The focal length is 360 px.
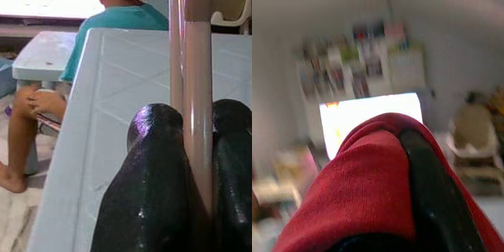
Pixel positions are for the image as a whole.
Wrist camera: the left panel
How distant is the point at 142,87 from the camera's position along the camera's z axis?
459 millimetres

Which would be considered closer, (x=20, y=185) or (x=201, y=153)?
(x=201, y=153)

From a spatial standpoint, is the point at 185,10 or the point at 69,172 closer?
the point at 185,10

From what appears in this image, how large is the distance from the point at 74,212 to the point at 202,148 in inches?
7.75

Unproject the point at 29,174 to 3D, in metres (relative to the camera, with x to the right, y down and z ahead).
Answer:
(-0.372, 0.184, 1.441)

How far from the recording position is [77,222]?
24.7 centimetres

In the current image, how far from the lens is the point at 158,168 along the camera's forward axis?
6.7cm

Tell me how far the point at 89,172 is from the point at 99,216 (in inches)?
9.09

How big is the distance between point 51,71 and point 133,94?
82.6 centimetres

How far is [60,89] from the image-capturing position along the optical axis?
3.947 feet

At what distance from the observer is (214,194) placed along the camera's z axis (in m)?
0.069

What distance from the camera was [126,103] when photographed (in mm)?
415

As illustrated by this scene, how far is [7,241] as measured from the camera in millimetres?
1167

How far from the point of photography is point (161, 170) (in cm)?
6.7

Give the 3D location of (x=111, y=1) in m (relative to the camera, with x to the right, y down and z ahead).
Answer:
(-0.039, -0.334, 0.933)

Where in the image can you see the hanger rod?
(197, 22)

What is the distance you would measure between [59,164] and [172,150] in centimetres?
24.4
